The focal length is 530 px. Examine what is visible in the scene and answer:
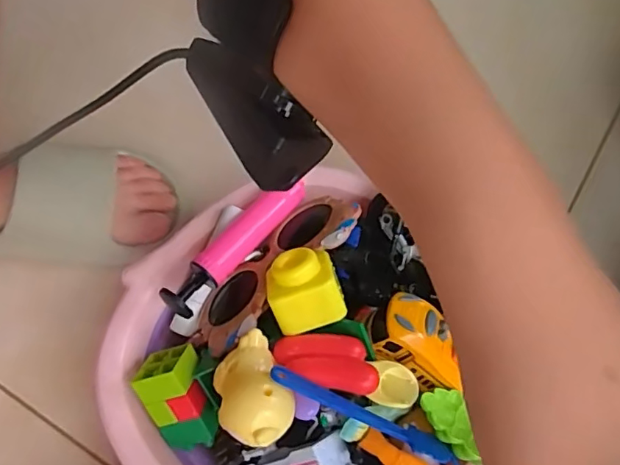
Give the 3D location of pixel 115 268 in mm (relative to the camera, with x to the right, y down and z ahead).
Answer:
(-168, 31, 464)

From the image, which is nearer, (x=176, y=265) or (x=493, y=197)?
(x=493, y=197)

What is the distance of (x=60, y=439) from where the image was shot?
16.79 inches

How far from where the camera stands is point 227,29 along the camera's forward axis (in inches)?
7.59

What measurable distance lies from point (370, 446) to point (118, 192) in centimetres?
31.1

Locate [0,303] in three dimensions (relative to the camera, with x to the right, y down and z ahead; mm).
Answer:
(-267, 62, 465)

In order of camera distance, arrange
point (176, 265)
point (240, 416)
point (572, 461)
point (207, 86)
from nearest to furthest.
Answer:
point (572, 461)
point (207, 86)
point (240, 416)
point (176, 265)

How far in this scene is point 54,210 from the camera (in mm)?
457

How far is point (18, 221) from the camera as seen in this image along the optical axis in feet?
1.472

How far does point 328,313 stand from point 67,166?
28.6 cm

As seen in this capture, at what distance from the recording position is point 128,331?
375 millimetres

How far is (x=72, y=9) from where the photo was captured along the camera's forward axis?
688 mm

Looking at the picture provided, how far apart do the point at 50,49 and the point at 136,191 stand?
1.142 feet

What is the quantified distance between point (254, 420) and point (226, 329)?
0.237 ft

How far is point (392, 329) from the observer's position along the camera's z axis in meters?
0.333

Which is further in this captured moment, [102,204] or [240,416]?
[102,204]

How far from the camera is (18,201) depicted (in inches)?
17.64

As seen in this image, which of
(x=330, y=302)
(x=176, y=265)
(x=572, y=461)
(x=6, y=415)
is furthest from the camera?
(x=6, y=415)

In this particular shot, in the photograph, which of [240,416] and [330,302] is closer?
[240,416]

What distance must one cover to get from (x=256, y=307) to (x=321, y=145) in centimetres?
16.0

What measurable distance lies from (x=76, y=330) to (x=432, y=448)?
1.022 feet

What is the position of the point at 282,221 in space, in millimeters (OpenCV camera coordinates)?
(-20, -8, 385)

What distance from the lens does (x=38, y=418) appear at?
435 mm
